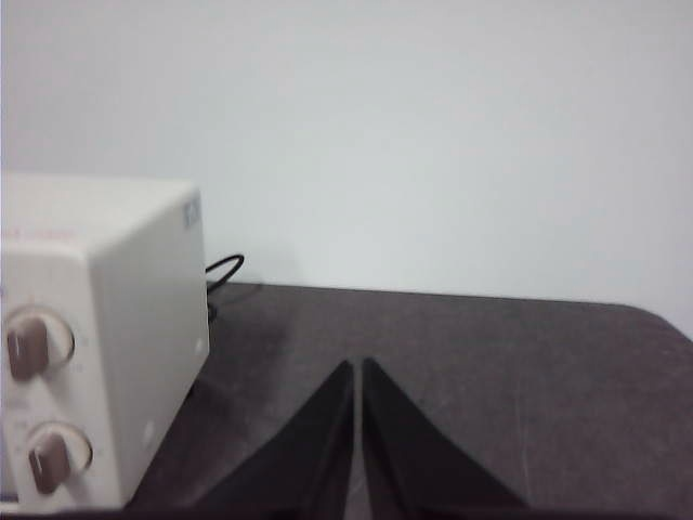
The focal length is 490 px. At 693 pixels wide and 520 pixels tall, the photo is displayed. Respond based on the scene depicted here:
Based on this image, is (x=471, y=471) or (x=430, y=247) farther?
(x=430, y=247)

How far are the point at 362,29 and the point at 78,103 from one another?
400 millimetres

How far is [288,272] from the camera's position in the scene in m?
0.751

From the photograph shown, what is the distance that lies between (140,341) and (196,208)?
0.466 feet

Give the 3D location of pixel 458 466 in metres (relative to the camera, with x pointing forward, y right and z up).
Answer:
(0.075, 0.016, -0.032)

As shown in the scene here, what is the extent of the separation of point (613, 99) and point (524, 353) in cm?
36.0

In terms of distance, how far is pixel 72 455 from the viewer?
0.289 m

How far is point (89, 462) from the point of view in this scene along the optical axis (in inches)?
11.51

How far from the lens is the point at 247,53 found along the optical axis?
0.647 meters

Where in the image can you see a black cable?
[229, 273]

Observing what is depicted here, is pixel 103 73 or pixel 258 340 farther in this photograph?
pixel 103 73

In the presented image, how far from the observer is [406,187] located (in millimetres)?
701

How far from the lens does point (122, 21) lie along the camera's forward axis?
63.8cm

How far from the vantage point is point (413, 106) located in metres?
0.663

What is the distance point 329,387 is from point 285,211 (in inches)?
24.72

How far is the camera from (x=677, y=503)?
383 mm

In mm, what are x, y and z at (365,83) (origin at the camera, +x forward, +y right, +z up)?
(655, 14, 234)

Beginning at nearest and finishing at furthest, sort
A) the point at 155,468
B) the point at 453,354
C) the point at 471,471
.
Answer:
the point at 471,471
the point at 155,468
the point at 453,354
